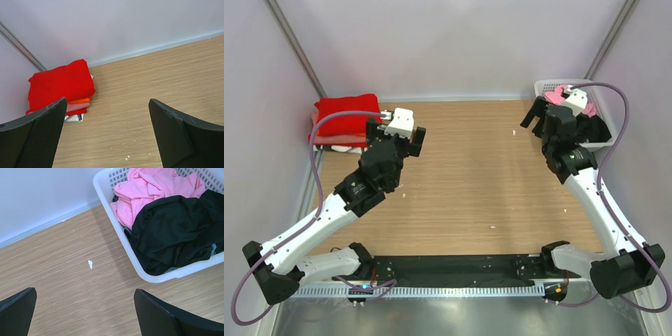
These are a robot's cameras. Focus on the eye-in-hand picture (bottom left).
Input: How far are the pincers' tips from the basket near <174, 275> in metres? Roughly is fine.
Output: 0.24 m
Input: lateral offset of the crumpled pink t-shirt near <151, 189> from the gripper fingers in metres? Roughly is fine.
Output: 0.16 m to the right
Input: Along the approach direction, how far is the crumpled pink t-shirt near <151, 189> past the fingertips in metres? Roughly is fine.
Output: 0.34 m
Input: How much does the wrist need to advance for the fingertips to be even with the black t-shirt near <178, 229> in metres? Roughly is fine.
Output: 0.22 m
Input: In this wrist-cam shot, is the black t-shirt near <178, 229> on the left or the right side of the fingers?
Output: Right
